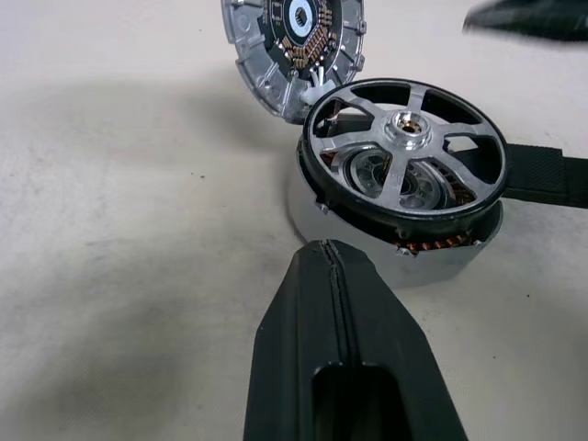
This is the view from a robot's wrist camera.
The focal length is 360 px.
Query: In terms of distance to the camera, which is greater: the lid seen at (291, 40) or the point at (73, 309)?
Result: The lid seen at (291, 40)
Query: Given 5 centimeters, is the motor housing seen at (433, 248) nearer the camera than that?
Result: Nope
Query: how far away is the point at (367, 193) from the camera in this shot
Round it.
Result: Around 14 centimeters
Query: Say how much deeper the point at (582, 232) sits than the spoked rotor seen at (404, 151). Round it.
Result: Around 6 centimeters
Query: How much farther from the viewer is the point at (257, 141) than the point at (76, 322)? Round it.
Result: Around 9 centimeters
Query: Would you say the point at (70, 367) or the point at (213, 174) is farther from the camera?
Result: The point at (213, 174)
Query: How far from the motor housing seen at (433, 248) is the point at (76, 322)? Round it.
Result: Around 13 centimeters
